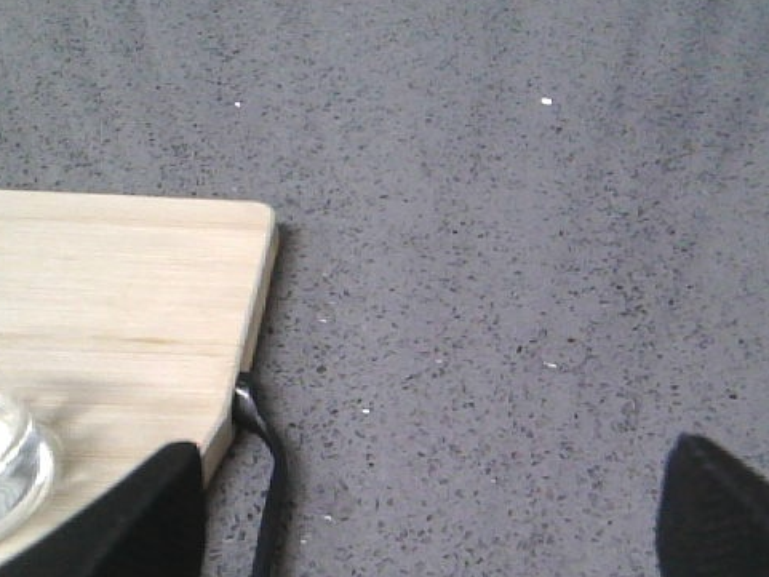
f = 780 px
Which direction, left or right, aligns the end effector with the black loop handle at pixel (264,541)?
Left.
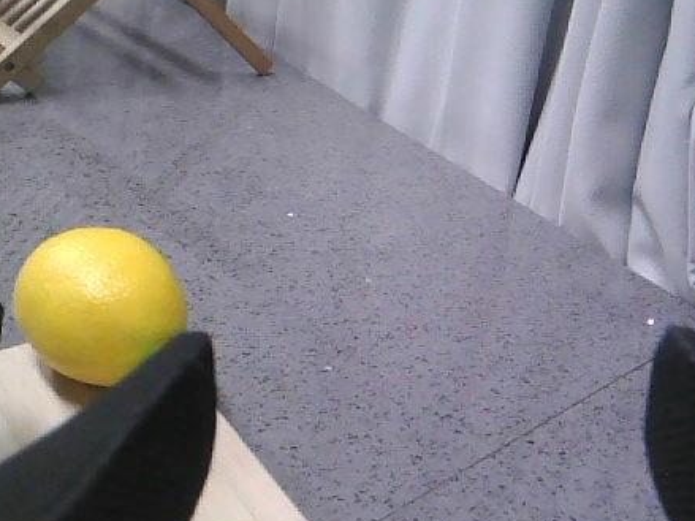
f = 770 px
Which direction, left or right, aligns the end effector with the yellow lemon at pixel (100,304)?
Left.
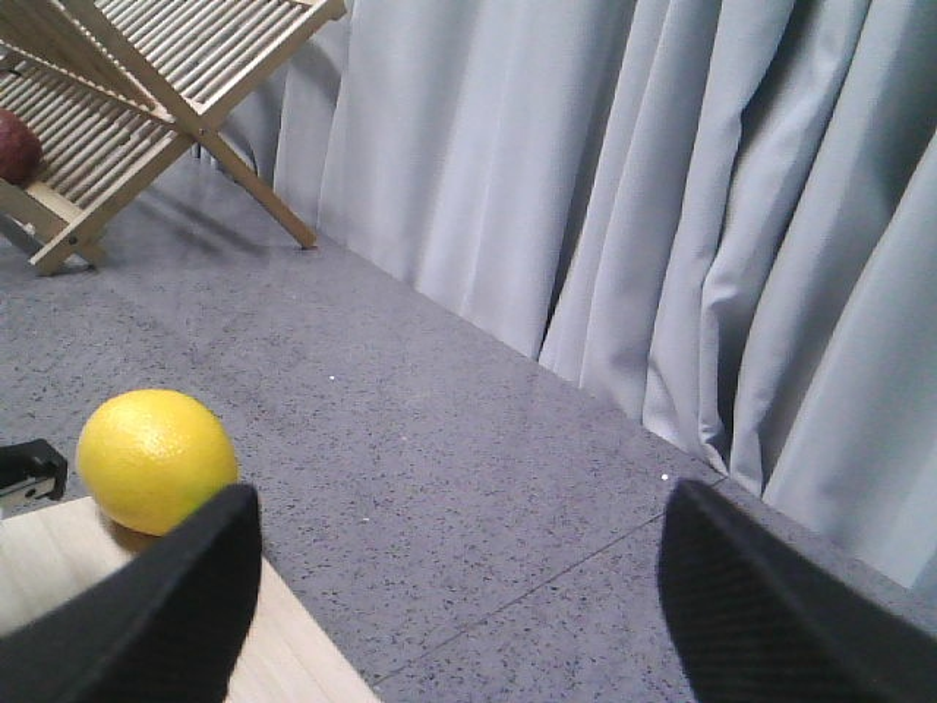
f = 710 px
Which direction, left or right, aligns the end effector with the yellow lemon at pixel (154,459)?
Left.
